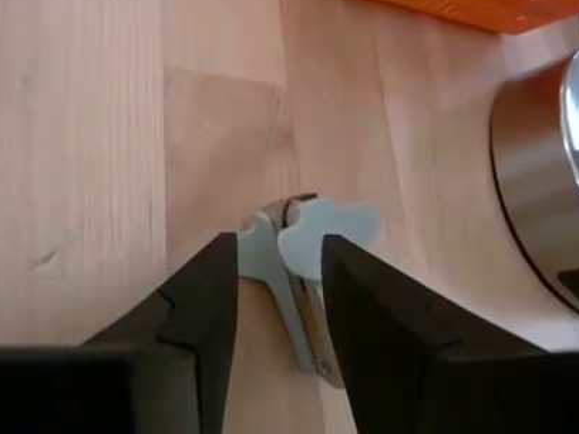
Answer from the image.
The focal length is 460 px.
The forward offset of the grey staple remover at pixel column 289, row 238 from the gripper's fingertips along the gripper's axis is 13 mm.
